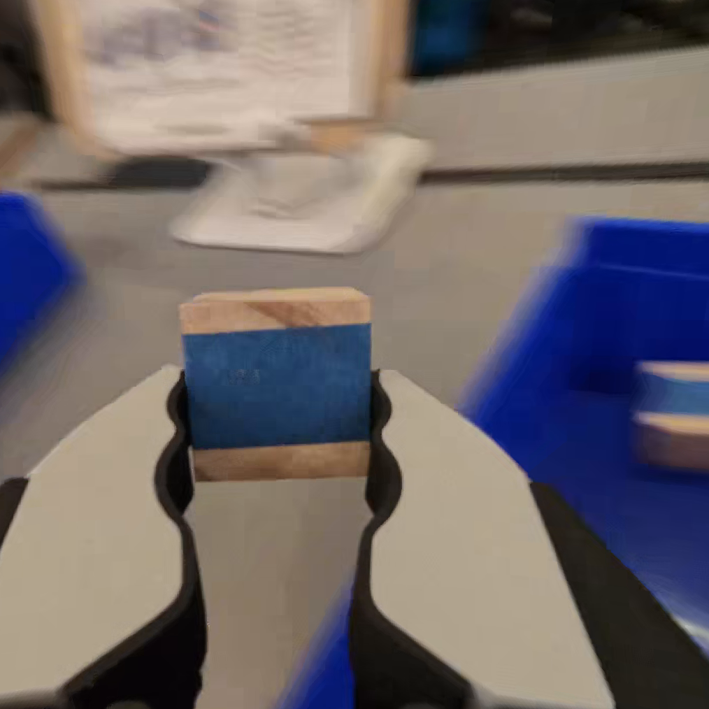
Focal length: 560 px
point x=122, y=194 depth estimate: 72.9 cm
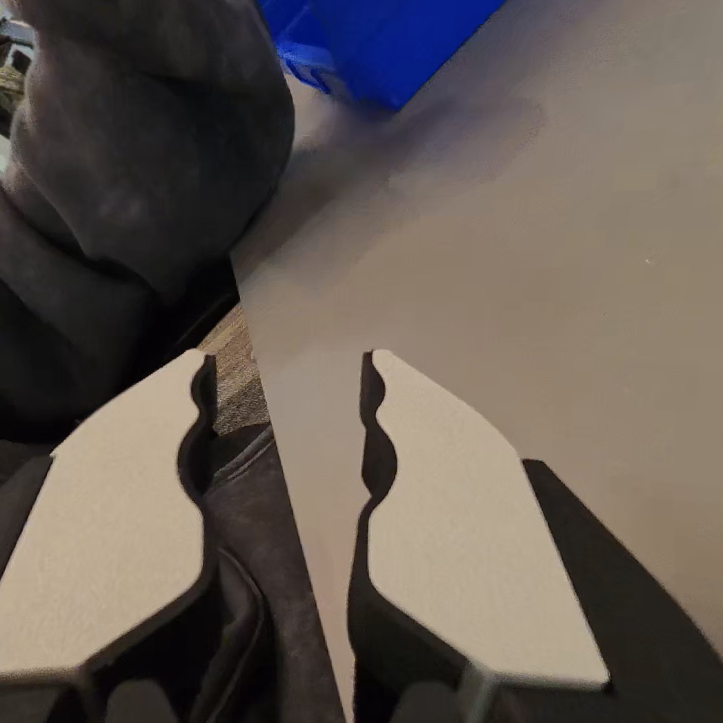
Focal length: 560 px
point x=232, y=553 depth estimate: 31.8 cm
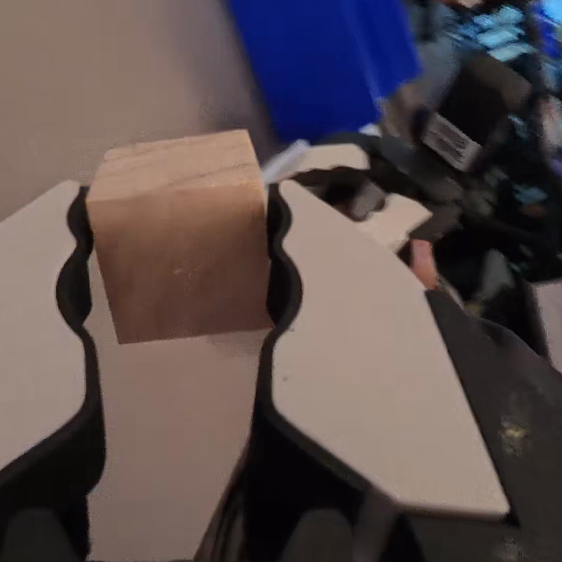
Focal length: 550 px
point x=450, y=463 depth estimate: 7.2 cm
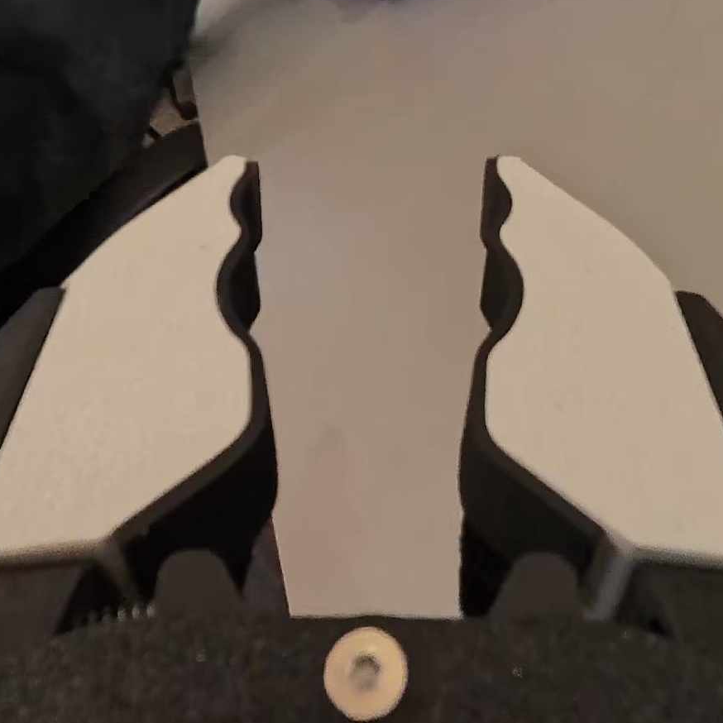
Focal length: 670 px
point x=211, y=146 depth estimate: 42.7 cm
